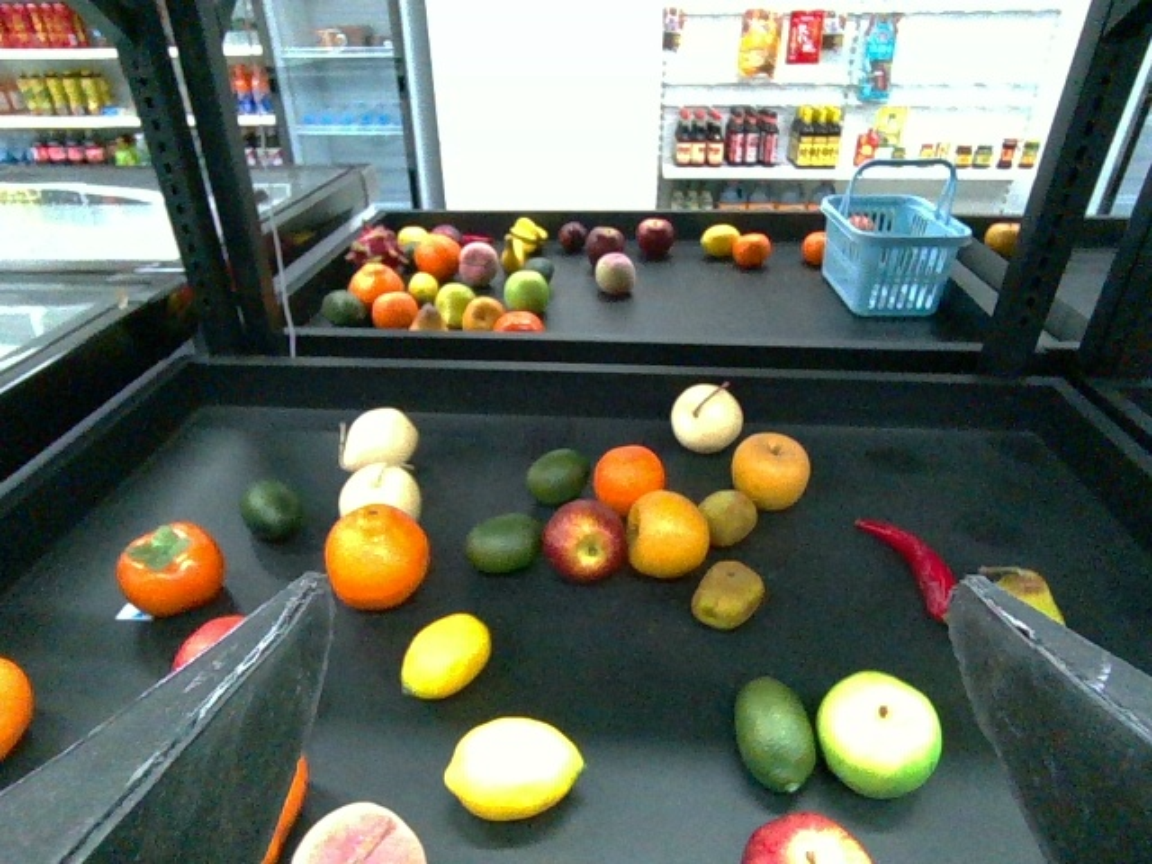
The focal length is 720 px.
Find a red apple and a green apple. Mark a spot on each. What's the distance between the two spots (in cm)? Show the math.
Red apple: at (585, 544), depth ~ 68.8 cm
Green apple: at (877, 728), depth ~ 49.8 cm
Difference in the image plane ~ 22.6 cm
Depth difference = 68.8 - 49.8 = 19.0 cm
Total distance = sqrt(difference in the image plane**2 + depth difference**2) = sqrt(22.6**2 + 19.0**2) = 29.5 cm
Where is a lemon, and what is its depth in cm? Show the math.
Location: (513, 765)
Edge pixels: (470, 810), (553, 727)
Size in the image = sqrt((553 - 470)**2 + (810 - 727)**2) = 117 px
Actual size ~ 7.9 cm
Depth = focal length * actual size / size in the image = 720 * 7.9 / 117 = 48.6 cm
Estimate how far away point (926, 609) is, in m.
0.67
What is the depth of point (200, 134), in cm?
87.9
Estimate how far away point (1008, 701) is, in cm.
8.8
